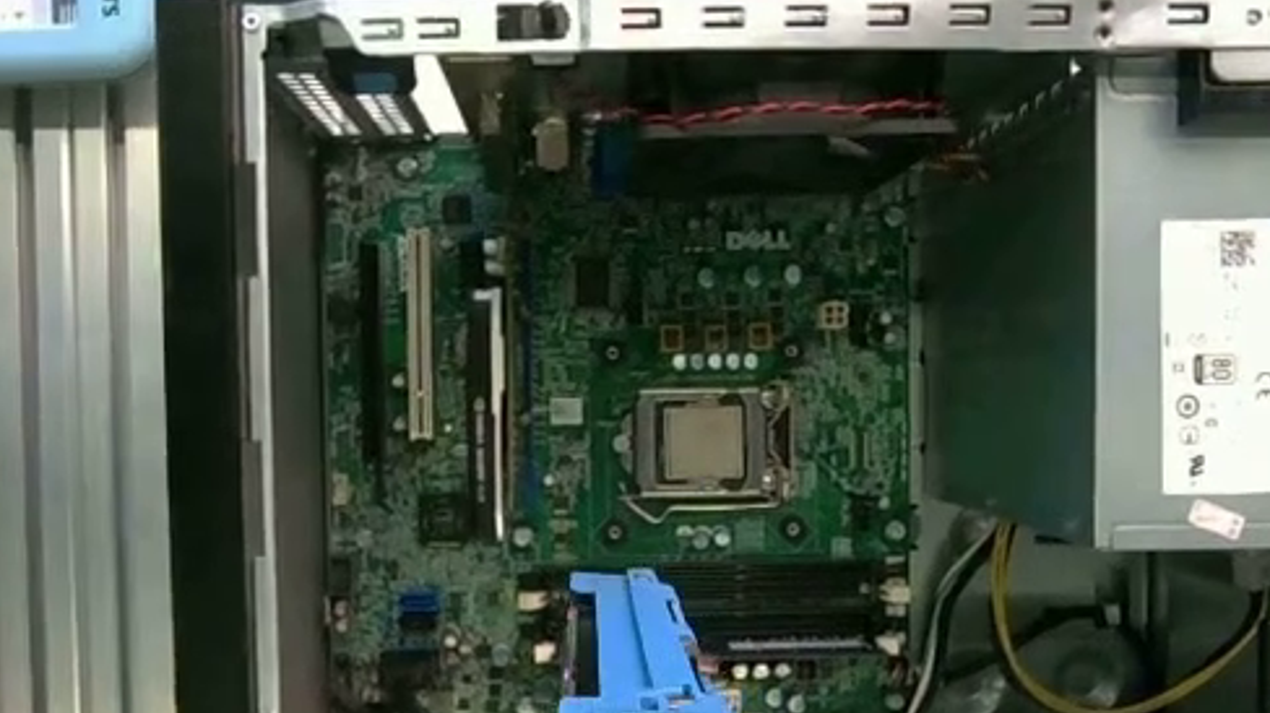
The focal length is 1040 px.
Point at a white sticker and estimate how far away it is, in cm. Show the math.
Location: (1232, 271)
Edge pixels: (1236, 219), (1236, 493)
Apparent size = 493 − 219 = 274 px
Real size ≈ 7.7 cm
Distance = focal length × real size ÷ apparent size = 1040 × 7.7 ÷ 274 = 29.2 cm
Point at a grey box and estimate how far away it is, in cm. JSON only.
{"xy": [1039, 251], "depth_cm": 32.7}
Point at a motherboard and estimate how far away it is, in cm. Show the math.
Location: (576, 376)
Edge pixels: (329, 432), (909, 426)
Apparent size = √((909 − 329)² + (432 − 426)²) = 580 px
Real size ≈ 24.3 cm
Distance = focal length × real size ÷ apparent size = 1040 × 24.3 ÷ 580 = 43.6 cm
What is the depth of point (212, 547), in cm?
27.7
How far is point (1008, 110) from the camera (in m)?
0.341
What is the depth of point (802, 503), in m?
0.433
